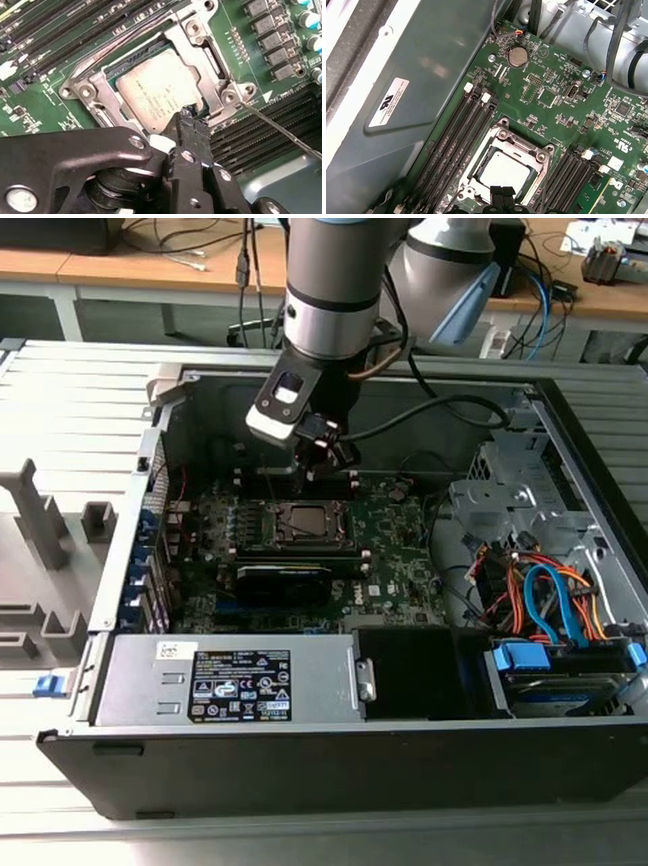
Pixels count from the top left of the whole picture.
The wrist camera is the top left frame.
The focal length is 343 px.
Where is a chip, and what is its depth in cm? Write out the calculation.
Pixel: (155, 91)
Opposite edges: (132, 109), (191, 71)
Apparent span = sqrt((191 - 132)**2 + (109 - 71)**2) = 70 px
Real span ~ 4.1 cm
Depth = focal length * real span / apparent span = 343 * 4.1 / 70 = 20.1 cm
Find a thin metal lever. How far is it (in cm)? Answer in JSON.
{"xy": [279, 128], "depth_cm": 21.8}
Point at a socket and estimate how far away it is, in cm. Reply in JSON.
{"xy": [86, 85], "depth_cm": 19.4}
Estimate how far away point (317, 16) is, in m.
0.180
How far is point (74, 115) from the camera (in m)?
0.210
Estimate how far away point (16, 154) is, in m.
0.082
